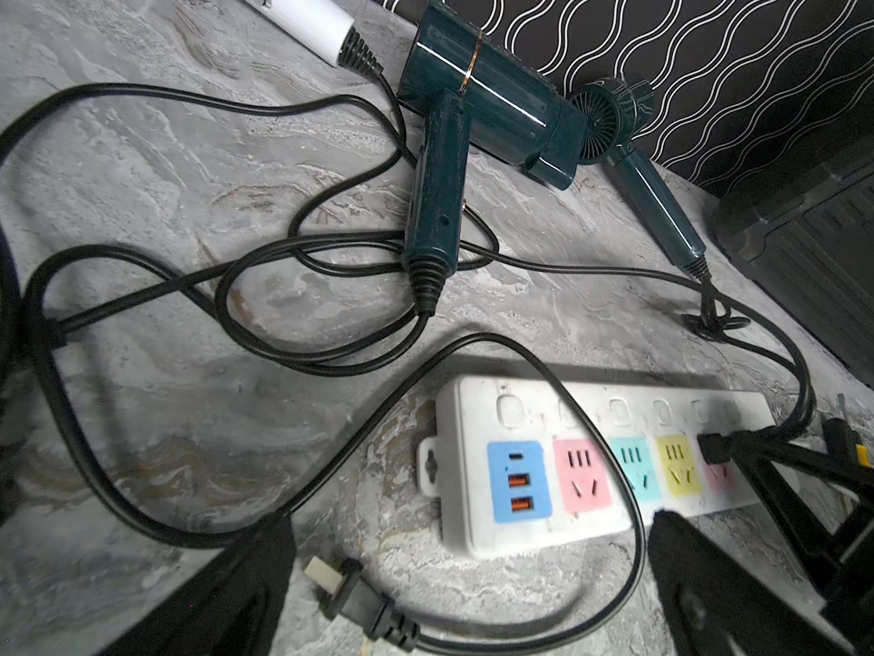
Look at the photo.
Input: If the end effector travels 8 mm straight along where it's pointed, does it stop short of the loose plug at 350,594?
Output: yes
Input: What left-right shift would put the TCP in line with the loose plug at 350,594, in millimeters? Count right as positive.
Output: -46
